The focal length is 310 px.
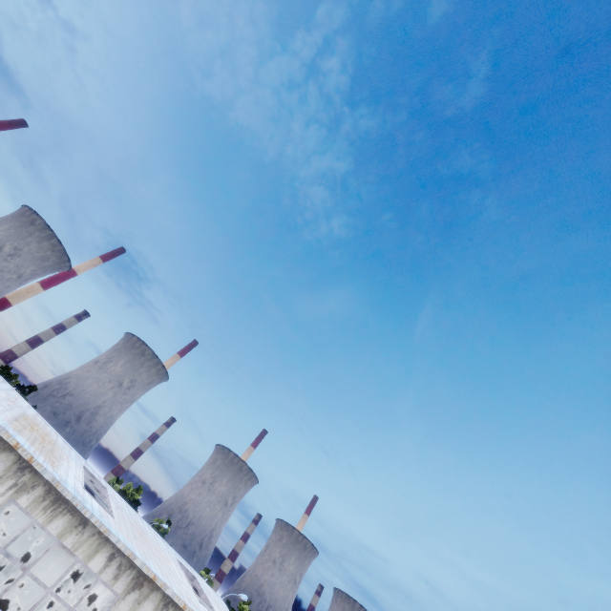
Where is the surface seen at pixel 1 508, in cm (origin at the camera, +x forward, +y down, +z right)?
(1034, 687, -1030)

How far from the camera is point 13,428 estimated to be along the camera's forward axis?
11445mm

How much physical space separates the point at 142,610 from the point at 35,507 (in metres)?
5.92

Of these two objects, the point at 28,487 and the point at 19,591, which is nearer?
the point at 28,487

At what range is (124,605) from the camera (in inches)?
462

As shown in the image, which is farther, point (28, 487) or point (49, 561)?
point (49, 561)

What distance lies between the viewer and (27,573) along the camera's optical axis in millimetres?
10375

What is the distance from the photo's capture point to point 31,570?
2116cm

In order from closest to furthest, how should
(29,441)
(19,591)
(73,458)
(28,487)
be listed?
(28,487) → (29,441) → (73,458) → (19,591)

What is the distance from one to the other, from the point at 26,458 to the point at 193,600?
995cm

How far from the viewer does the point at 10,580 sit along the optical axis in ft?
67.1

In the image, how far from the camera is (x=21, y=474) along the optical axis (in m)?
10.8

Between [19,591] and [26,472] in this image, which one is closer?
[26,472]

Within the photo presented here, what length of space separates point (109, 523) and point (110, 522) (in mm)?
268

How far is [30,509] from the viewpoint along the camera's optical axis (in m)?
10.7

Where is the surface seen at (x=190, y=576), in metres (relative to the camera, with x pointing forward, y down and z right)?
(18.50, 16.39, -6.97)

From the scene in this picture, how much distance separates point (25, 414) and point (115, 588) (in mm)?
8753

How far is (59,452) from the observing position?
14.4 m

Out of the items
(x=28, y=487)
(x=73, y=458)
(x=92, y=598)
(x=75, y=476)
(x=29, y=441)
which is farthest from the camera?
(x=92, y=598)

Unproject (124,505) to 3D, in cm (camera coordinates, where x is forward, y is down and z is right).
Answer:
(1769, 1158, -1047)

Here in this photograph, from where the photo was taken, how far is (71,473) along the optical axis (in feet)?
43.8

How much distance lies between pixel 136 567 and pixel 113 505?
4.20 m

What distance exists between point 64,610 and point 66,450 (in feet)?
51.8
